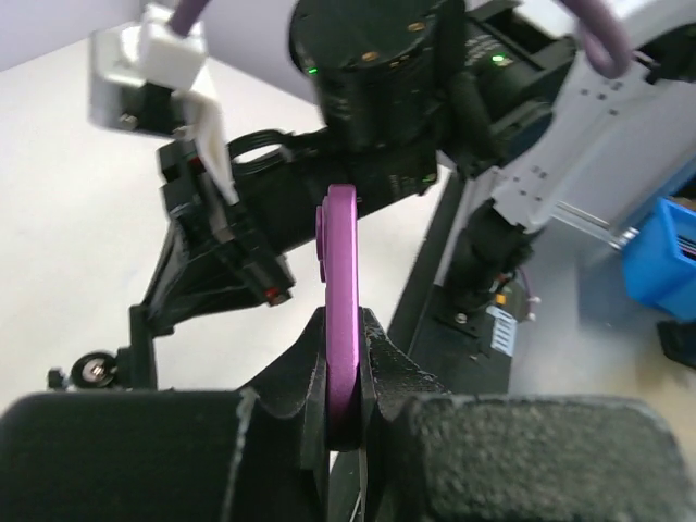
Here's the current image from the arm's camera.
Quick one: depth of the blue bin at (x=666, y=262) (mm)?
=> Around 657 mm.
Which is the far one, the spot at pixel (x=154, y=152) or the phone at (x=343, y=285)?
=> The spot at pixel (x=154, y=152).
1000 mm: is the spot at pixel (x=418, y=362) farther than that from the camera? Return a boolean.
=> False
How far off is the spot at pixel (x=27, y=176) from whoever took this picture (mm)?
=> Around 531 mm.
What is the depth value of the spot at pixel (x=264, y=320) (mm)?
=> Around 505 mm.
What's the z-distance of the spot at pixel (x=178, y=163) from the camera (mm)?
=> Around 212 mm.
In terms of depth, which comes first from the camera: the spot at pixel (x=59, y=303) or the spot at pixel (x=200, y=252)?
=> The spot at pixel (x=200, y=252).
